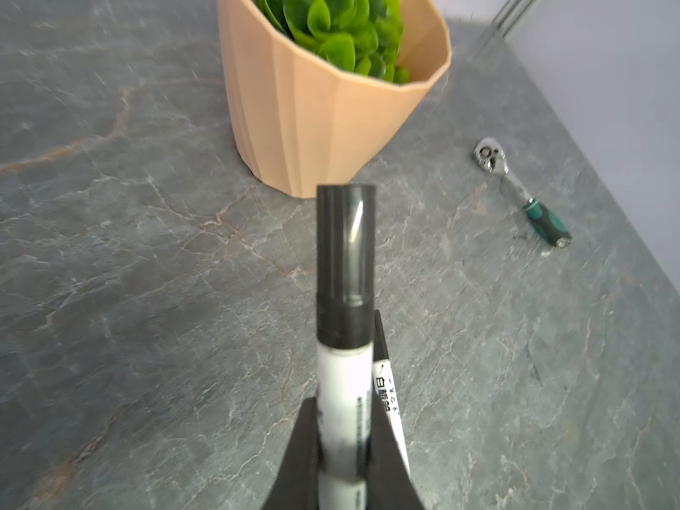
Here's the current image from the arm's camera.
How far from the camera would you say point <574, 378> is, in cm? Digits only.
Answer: 28.7
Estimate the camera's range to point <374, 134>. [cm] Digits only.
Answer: 17.4
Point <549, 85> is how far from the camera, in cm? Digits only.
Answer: 52.6
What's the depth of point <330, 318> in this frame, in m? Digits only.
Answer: 0.064
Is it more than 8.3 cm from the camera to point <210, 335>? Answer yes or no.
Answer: yes
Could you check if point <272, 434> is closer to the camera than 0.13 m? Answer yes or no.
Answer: no
